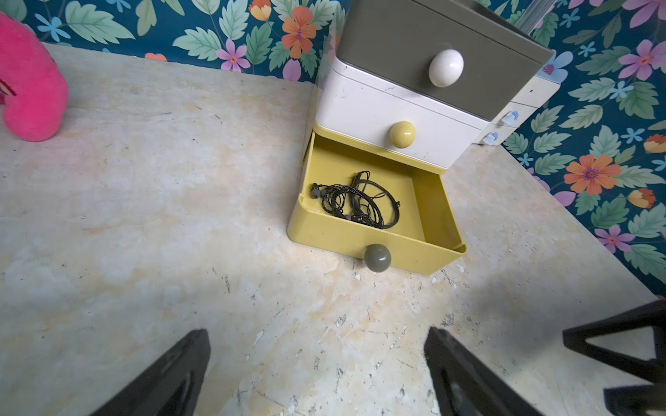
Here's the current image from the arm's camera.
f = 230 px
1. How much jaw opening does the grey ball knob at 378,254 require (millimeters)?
28
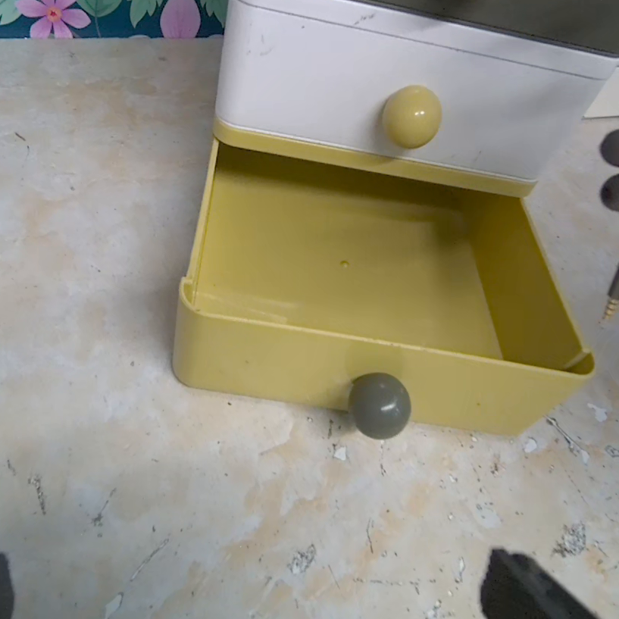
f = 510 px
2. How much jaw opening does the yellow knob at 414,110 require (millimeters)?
28
